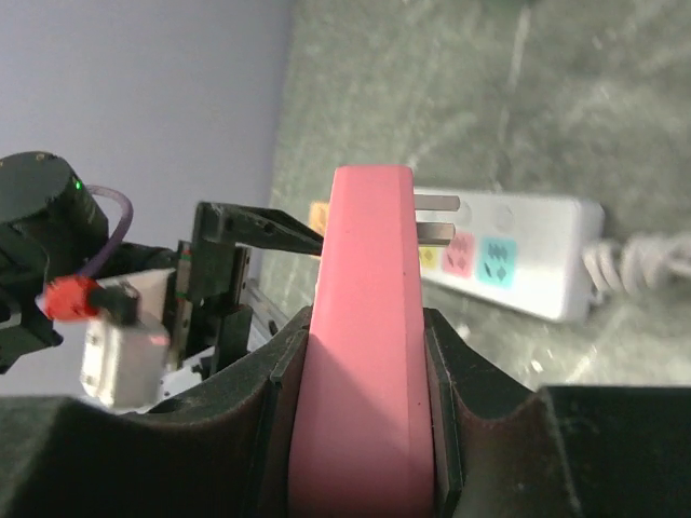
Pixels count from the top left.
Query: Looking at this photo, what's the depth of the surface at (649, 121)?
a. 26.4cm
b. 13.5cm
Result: a.
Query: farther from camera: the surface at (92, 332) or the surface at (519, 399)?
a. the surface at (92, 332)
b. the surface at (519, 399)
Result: a.
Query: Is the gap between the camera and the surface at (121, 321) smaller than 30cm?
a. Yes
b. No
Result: a.
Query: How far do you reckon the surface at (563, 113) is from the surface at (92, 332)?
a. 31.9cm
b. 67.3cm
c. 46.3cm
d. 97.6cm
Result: a.
